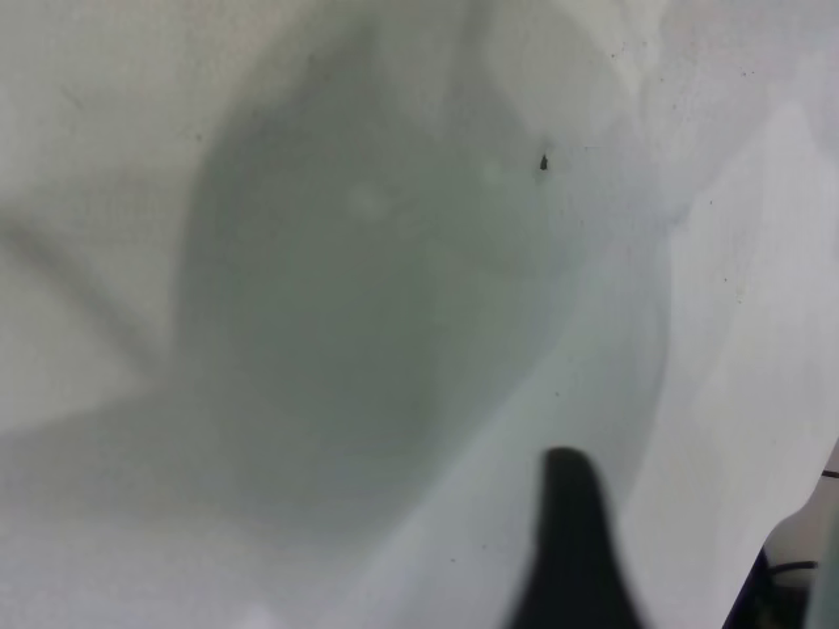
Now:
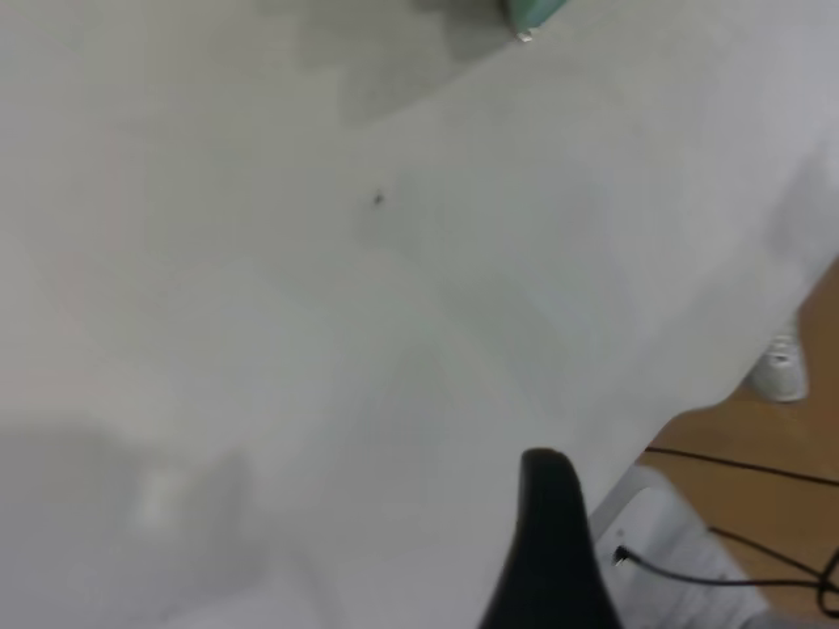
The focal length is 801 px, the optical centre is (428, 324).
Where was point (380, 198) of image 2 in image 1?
[545, 162]
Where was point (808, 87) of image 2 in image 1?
out of view
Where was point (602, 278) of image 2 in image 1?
[744, 328]
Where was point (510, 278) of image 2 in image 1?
[667, 322]
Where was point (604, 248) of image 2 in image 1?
[751, 283]
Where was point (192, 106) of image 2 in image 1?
out of view
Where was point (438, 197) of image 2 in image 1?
[612, 170]
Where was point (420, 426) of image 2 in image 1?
hidden
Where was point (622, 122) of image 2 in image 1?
[785, 97]
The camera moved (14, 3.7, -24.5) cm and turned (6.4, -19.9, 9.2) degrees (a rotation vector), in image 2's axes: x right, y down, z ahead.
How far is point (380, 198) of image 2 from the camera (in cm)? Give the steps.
Same point in image 1: (545, 162)
Lens distortion: small
With the camera's turn undone = (545, 162) rotated by (-6.4, 19.9, -9.2) degrees = (827, 199)
Disparity in x = 827 - 380 = 447 px
Pixels from centre = 827 - 428 = 399 px
Depth = (focal length * move right - pixels from centre * move ahead) / disparity = (801 * 14 - 399 * (-24.5)) / 447 = (11214 - (-9775.5)) / 447 = 20989.5 / 447 = 47.0 cm
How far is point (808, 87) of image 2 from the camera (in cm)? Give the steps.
Same point in image 1: out of view, so can't triangulate
Depth by eye: about 65.7 cm
